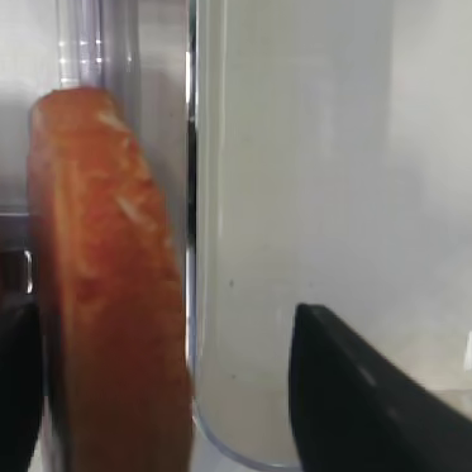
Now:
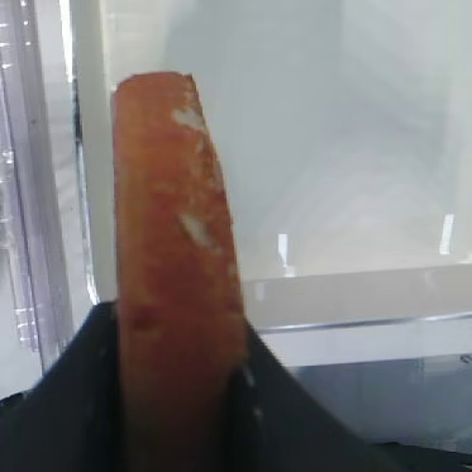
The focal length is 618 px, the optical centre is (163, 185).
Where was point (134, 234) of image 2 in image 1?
moved
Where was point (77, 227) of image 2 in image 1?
hidden
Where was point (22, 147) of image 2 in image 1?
hidden
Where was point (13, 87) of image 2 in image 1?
hidden
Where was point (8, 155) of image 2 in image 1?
hidden
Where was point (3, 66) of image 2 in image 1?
hidden
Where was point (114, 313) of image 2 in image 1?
on the gripper
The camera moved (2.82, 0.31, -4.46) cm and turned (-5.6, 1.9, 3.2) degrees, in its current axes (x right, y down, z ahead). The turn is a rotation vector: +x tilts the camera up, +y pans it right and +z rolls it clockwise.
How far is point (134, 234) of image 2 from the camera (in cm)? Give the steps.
In image 1: it moved, so can't triangulate
Depth ≈ 8.5 cm
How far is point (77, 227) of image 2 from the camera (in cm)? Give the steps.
In image 1: hidden, so can't triangulate
Depth ≈ 23.7 cm
